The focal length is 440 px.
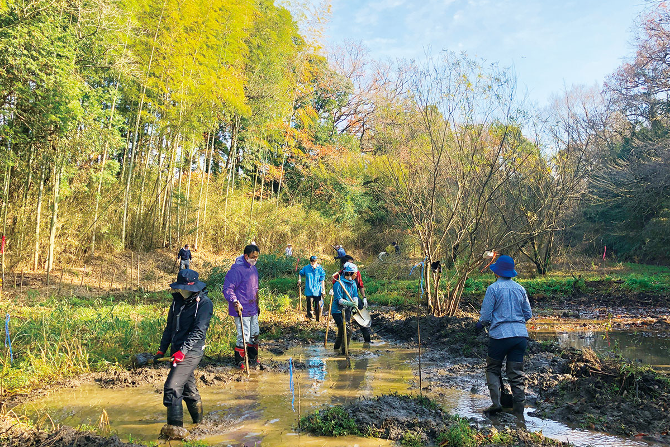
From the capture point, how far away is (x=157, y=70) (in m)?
12.6

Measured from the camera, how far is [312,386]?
5.76 m

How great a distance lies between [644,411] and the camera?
4381 mm

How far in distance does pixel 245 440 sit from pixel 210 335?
3671mm

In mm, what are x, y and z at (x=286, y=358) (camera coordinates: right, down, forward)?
(-798, 2248, 7306)

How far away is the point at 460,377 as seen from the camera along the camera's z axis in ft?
20.0

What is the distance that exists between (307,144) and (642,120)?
1782cm

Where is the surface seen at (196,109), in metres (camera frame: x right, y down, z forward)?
(-4.44, -3.67, 14.26)

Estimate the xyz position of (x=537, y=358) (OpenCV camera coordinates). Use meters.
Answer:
(3.06, 2.04, 6.54)

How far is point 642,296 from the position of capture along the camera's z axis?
1226 cm

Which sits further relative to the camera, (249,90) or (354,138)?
(354,138)

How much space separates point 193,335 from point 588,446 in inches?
146

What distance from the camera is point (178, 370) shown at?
4170mm

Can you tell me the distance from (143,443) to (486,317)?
3.64 m

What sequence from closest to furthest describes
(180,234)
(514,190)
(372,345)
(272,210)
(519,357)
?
(519,357), (372,345), (514,190), (180,234), (272,210)

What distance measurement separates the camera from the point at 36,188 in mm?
12063

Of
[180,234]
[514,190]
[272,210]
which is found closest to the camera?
[514,190]

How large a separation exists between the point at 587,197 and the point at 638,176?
2.40 metres

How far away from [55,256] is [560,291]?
1501cm

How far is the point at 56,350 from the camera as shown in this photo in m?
6.04

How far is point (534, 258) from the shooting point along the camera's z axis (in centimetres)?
1684

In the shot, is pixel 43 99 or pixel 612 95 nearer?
pixel 43 99

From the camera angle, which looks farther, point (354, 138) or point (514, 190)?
point (354, 138)
